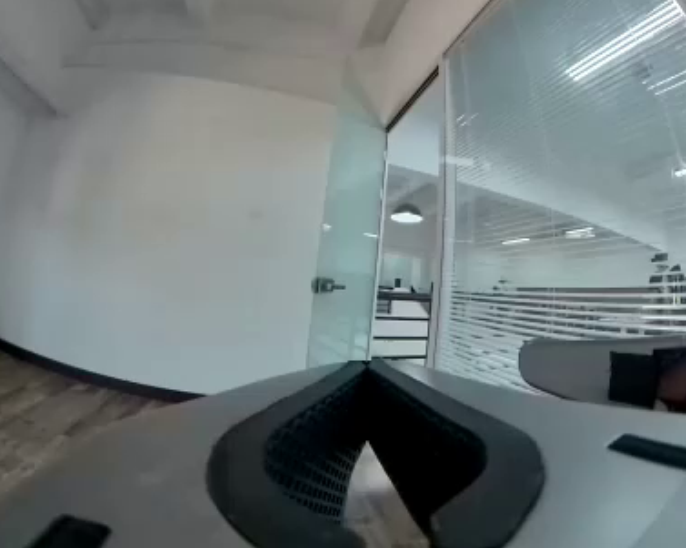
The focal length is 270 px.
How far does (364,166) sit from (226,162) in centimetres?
106.1

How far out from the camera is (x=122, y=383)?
180.2 centimetres

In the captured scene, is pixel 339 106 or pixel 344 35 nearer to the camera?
pixel 339 106

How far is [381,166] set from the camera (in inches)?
81.36

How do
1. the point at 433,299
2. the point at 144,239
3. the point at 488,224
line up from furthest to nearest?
the point at 144,239, the point at 433,299, the point at 488,224

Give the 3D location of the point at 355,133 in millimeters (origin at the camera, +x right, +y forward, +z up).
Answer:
(74, 1557, 869)

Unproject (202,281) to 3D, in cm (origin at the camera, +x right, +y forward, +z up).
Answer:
(-100.5, 188.9, -7.4)

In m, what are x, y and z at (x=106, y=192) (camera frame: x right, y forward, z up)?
(-1.802, 1.667, 0.541)

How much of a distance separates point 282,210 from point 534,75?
1.767m

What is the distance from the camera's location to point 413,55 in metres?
1.596

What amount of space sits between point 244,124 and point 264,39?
1.049m

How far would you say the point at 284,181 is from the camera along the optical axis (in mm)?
2008

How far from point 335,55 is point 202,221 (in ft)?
6.700

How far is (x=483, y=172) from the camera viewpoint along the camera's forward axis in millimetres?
975

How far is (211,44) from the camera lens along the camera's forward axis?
6.180 feet

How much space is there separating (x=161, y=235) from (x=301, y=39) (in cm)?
223.8

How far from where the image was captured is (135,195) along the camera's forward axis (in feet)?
5.683

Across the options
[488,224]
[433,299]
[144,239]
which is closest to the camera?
[488,224]

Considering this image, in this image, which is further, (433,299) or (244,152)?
(244,152)

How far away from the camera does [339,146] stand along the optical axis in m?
1.380

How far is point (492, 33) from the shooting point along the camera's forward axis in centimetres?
83.2

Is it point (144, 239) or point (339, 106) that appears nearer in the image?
point (339, 106)

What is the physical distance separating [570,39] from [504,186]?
1.837 feet
